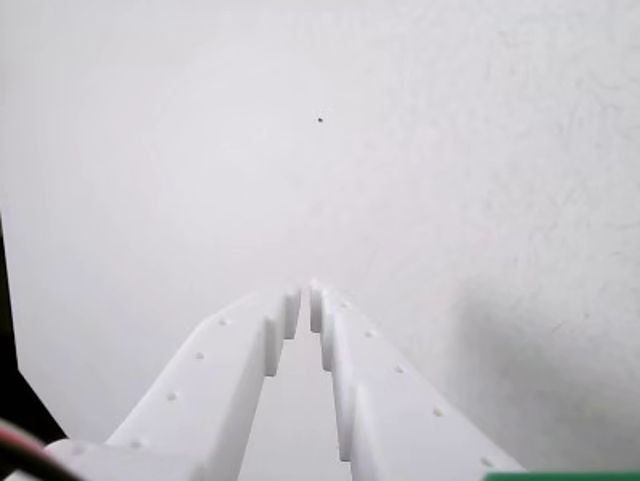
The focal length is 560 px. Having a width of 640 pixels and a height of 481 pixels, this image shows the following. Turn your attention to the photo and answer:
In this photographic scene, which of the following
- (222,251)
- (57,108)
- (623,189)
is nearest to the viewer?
(623,189)

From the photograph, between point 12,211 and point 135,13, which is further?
point 12,211

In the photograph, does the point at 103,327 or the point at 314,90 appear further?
the point at 103,327

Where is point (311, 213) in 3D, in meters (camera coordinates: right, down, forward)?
(-0.003, -0.010, 0.197)

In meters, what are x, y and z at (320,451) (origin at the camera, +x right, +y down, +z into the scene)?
(0.000, 0.085, 0.231)

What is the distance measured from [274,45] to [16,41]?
255 millimetres

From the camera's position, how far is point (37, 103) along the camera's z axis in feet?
1.154

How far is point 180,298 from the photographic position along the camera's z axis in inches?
10.97

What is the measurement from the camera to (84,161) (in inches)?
12.61

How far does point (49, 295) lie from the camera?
0.419m

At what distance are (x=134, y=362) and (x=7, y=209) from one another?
215 millimetres

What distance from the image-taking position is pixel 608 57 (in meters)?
0.121

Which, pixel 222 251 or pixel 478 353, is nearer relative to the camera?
pixel 478 353

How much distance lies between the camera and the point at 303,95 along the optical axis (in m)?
0.186

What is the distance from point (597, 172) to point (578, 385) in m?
0.053

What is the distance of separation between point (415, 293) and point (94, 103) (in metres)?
0.215

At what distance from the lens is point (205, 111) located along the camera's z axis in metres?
0.227

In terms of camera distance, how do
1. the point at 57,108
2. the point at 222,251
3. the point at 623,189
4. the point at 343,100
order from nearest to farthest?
the point at 623,189 → the point at 343,100 → the point at 222,251 → the point at 57,108

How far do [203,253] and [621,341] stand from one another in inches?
6.75

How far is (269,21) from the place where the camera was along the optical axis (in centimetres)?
18.9

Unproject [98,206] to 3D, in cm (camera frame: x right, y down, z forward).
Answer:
(-13.0, -2.0, 31.9)

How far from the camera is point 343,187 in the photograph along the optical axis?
0.603 ft

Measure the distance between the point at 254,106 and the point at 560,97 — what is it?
11.0 cm
